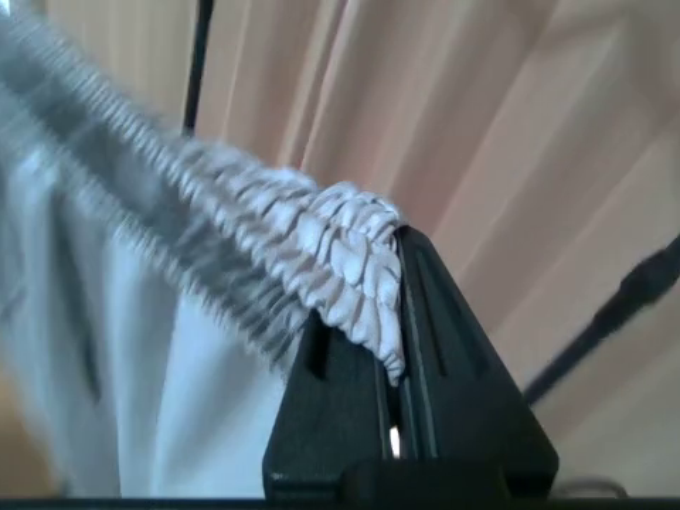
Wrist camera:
Question: Check if the point at column 159, row 92 is closer to camera than the point at column 618, row 444. Write 1 for yes and 0 for no.
Answer: 0

Question: How far back from the lens is the point at column 580, row 400? Report lengths in centimetres. Digits only.
Answer: 73.6

Question: the depth at the point at column 537, row 71? Report lengths in centimetres. Digits only.
Answer: 57.7

Question: Would the point at column 318, row 115 be more than 53 cm from the camera in this shot? Write 1 for yes and 0 for no.
Answer: 1

Question: Find the distance between the point at column 607, row 434 and the camera. Report lengths in centimetres. Digits only.
Answer: 72.4

Question: Is distance camera to the point at column 356, row 23 smaller than 30 cm? Write 1 for yes and 0 for no.
Answer: 0

